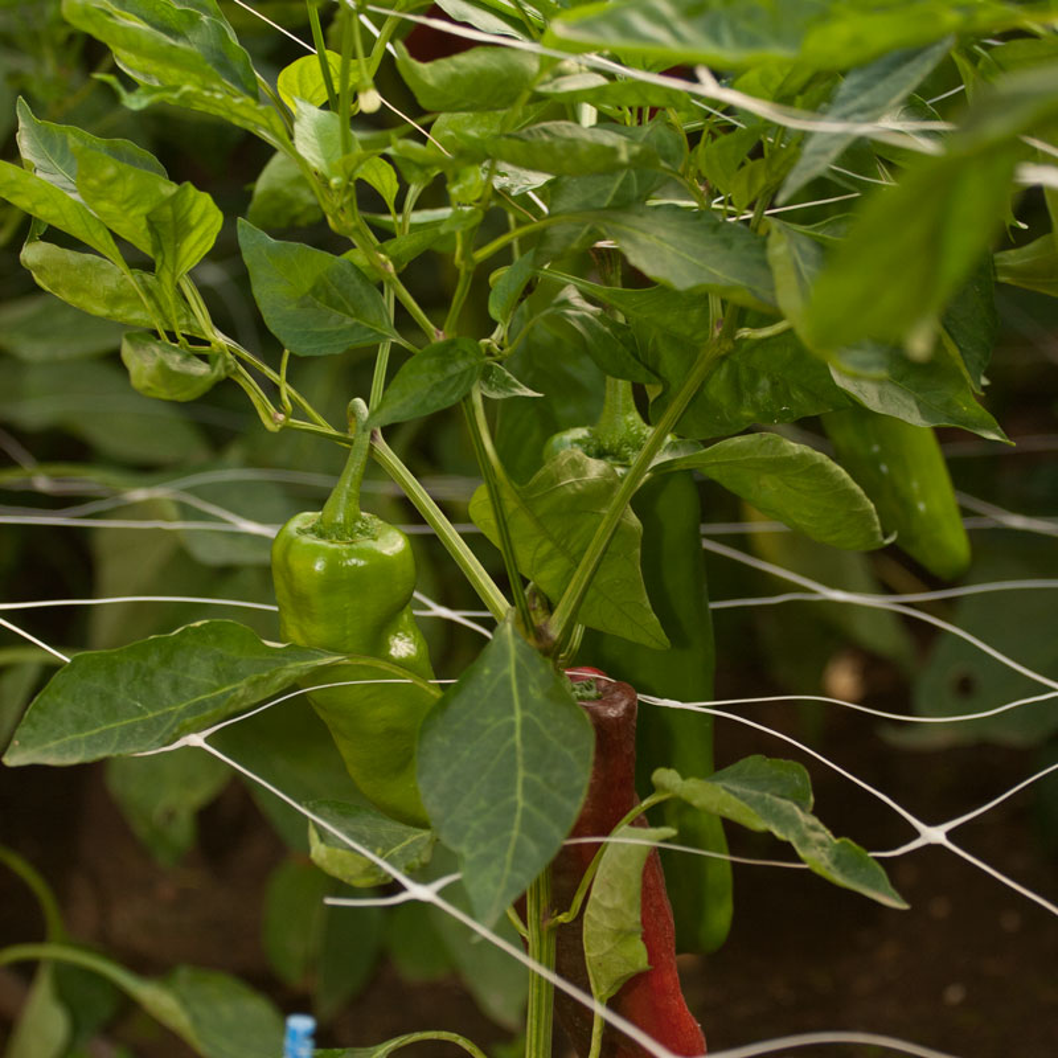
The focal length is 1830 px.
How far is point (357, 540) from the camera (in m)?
0.563
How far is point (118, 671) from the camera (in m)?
0.527
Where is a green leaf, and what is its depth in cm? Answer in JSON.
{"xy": [505, 770], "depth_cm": 48.5}
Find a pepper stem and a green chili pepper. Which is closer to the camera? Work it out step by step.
Pepper stem: at (349, 482), depth ≈ 56.2 cm
Green chili pepper: at (668, 665), depth ≈ 65.0 cm
Depths: 56.2 < 65.0
Closer to the camera: pepper stem
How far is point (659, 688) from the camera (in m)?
0.647
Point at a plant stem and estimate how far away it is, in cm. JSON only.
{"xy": [630, 487], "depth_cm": 54.6}
